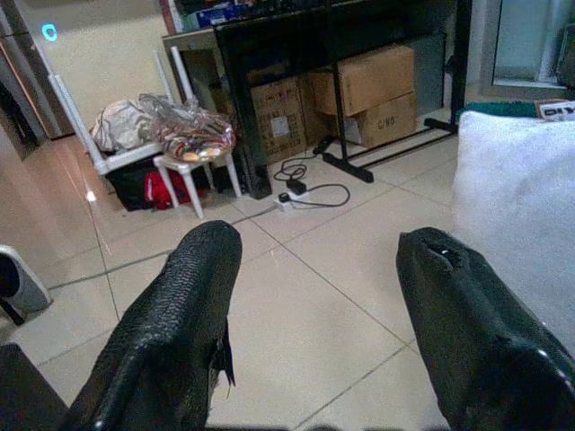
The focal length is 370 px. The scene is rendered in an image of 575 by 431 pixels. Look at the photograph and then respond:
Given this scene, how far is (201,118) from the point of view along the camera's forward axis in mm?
1331

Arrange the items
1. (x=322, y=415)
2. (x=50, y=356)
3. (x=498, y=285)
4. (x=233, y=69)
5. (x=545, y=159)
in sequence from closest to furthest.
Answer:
(x=498, y=285)
(x=545, y=159)
(x=322, y=415)
(x=50, y=356)
(x=233, y=69)

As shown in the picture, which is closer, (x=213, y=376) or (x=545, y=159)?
(x=213, y=376)

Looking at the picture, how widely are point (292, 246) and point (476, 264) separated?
3.768 ft

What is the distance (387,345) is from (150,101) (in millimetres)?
1206

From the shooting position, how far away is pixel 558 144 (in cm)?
28.4

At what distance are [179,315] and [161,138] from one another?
142.0cm

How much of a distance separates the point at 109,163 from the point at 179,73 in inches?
18.89

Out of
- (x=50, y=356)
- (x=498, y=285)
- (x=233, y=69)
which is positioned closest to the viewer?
(x=498, y=285)

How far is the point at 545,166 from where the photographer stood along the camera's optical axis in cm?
28.6

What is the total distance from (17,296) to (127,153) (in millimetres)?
690

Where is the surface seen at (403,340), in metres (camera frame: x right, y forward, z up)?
(0.260, 0.849, -0.294)

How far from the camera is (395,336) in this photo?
0.862 m

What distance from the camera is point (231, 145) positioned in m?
1.407

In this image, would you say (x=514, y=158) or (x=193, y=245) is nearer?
(x=193, y=245)

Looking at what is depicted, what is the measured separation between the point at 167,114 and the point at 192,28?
1.641 feet

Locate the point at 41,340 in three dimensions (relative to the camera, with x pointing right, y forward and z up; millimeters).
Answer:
(-709, 1044, -363)

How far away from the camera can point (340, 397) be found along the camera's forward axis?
0.764 metres

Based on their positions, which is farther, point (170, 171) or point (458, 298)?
point (170, 171)

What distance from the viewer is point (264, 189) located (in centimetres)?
154.2

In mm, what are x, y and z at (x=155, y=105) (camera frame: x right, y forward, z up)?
(-510, 1388, 407)

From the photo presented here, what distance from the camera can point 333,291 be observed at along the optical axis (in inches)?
39.78

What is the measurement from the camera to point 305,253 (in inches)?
46.12
